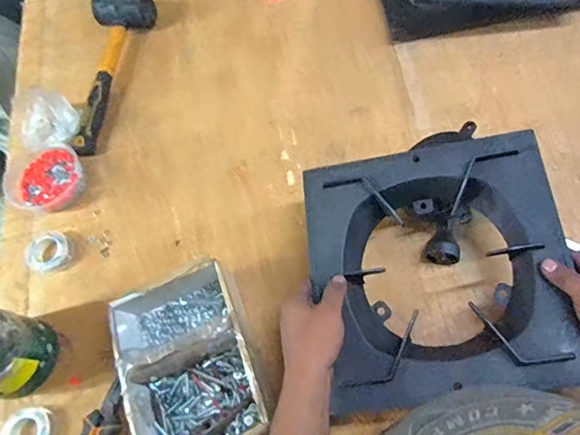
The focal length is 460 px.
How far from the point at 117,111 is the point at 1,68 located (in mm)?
382

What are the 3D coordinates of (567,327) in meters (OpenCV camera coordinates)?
(0.298, 0.119, 0.459)

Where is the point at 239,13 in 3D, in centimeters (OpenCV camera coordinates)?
(-9.2, -38.7, 88.2)

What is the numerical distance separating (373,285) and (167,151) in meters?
0.410

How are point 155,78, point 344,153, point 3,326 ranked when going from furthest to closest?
point 155,78
point 344,153
point 3,326

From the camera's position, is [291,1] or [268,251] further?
[291,1]

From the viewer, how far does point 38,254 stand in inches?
28.91

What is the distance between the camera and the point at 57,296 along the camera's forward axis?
713 mm

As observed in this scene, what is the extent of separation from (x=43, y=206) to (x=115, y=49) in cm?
31.1

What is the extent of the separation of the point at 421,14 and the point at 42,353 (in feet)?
2.559

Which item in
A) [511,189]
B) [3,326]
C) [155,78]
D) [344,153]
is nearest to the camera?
[511,189]

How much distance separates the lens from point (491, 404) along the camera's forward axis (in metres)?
0.339

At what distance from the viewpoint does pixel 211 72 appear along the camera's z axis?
2.738 feet

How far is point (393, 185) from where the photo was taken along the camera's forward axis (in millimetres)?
575

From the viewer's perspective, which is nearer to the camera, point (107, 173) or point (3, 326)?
point (3, 326)

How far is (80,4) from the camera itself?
944 millimetres

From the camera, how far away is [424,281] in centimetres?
62.9

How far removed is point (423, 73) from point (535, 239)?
0.387 metres

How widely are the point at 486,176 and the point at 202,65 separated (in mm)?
544

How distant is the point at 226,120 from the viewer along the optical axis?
31.23 inches

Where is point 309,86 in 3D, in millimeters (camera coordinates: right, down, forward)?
(36, -228, 796)

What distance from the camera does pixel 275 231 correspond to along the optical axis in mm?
697

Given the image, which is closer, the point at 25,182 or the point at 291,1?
the point at 25,182
